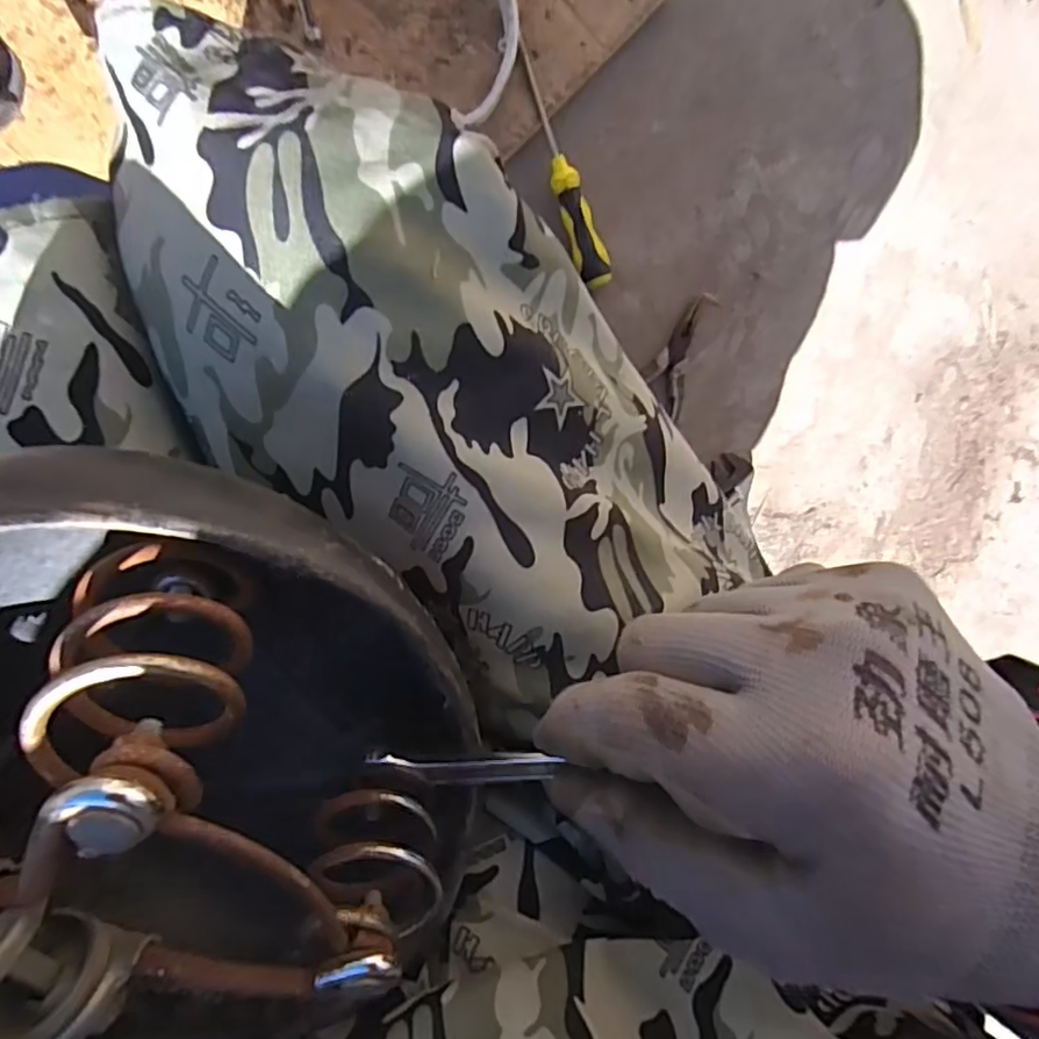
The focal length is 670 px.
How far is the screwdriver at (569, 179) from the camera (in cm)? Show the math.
Opposite edges: (518, 46), (605, 284)
Physical span across the view ≈ 23.4 cm
Apparent span = √((605 − 518)² + (284 − 46)²) = 253 px
Depth = focal length × physical span / apparent span = 670 × 23.4 / 253 = 62.0 cm
